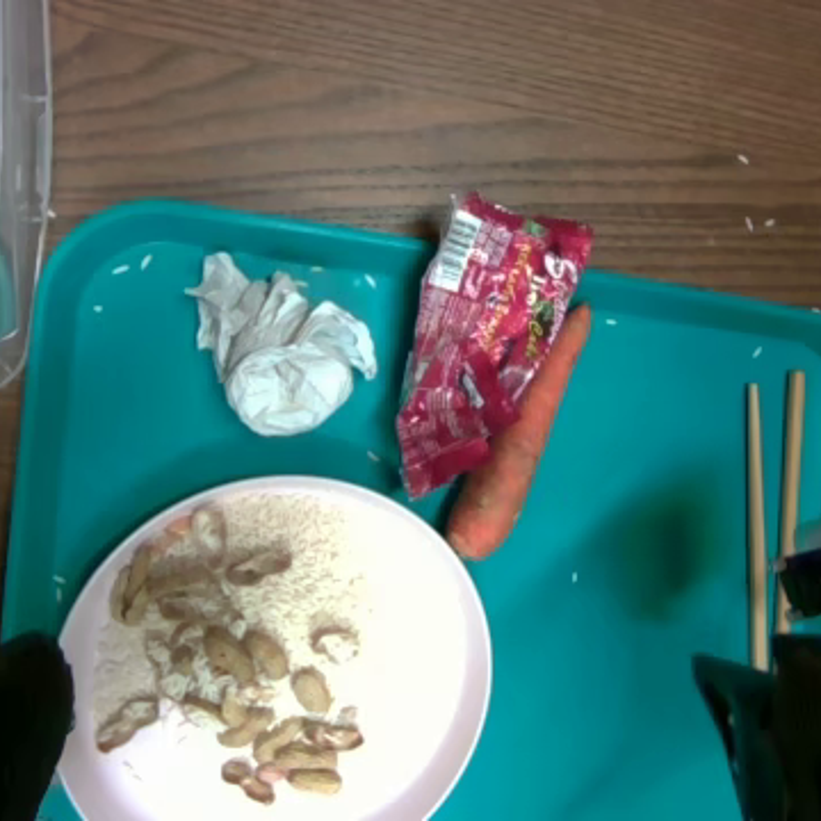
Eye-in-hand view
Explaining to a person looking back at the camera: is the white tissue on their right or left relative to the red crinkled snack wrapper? right
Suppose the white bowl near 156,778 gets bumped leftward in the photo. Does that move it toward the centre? no
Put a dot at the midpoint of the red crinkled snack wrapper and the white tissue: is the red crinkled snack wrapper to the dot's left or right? right
